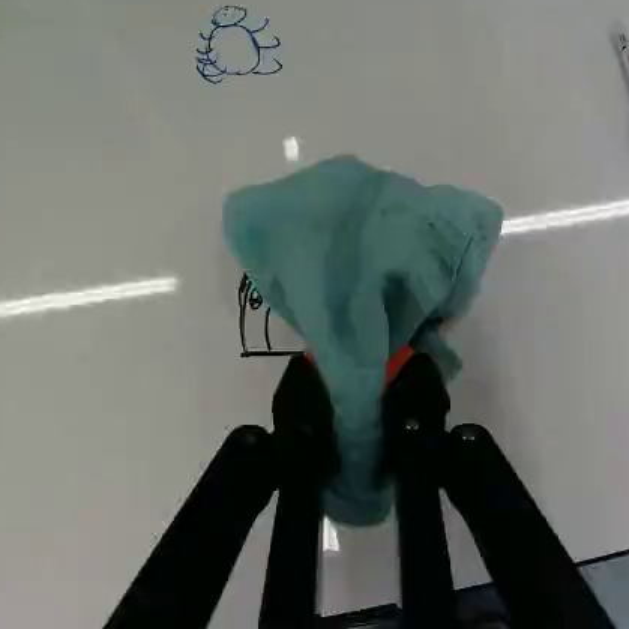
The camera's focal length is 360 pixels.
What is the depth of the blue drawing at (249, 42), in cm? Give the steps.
Physical size ≈ 6.8 cm
Edges: (201, 46), (277, 40)
Size in the image = √((277 - 201)² + (46 - 40)²) = 76 px
Distance from the camera = focal length · physical size / size in the image = 360 · 6.8 / 76 = 32.2 cm
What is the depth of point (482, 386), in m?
0.208
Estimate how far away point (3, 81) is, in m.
0.313
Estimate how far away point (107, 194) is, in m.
0.266
